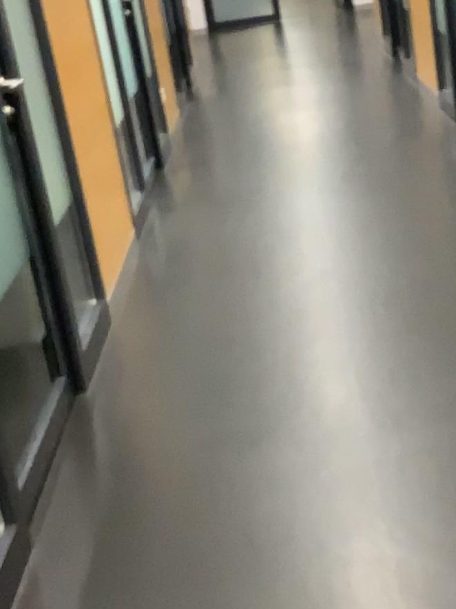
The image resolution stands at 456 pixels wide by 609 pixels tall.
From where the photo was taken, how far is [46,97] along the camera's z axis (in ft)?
12.1

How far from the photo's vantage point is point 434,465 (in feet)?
9.28

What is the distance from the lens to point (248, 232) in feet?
16.2

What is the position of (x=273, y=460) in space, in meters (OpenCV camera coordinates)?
(0.13, 0.42, 3.00)

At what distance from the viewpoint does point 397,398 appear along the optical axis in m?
3.22

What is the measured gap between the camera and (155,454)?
3.15 m

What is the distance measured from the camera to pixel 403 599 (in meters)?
2.33

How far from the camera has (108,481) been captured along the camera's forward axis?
3059 mm

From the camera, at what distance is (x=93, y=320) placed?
4.17 metres

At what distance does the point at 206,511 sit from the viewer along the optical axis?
2806 mm

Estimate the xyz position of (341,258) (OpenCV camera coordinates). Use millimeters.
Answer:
(458, -186, 4458)
